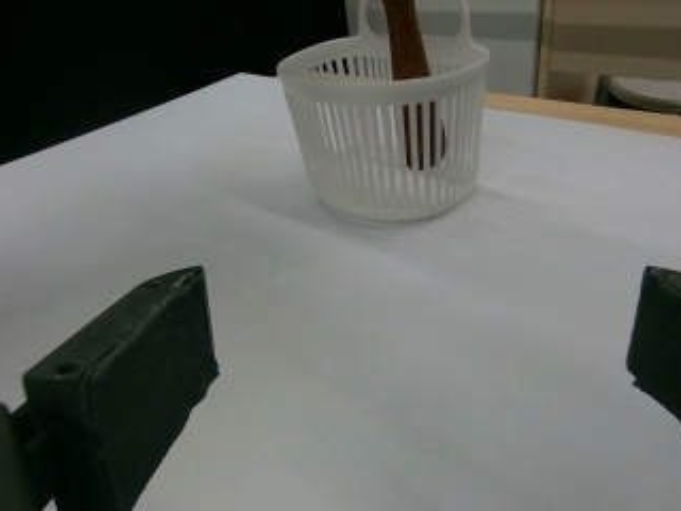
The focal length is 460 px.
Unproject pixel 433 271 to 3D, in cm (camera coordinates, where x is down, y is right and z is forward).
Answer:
(0.9, 5.4, 26.4)

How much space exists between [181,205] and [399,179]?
0.614ft

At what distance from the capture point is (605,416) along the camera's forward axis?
0.18 m

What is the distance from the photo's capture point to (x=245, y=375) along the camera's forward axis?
0.744 ft

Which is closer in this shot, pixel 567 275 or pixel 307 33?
pixel 567 275

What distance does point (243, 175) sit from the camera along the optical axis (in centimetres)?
40.6

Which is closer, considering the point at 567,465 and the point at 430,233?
the point at 567,465

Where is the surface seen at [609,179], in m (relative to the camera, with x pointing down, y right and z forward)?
(-0.053, 0.190, 0.310)

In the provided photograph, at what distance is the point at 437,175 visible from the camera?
289 mm

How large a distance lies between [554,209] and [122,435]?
0.29 m

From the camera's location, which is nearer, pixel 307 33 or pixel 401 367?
pixel 401 367

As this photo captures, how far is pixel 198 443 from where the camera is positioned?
20.1cm

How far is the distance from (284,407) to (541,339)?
123 mm

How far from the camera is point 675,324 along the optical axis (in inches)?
3.11

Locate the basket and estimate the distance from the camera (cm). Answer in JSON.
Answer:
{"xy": [386, 150], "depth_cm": 27.1}

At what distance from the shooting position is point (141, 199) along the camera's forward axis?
0.40 meters

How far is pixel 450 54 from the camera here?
29.7 cm
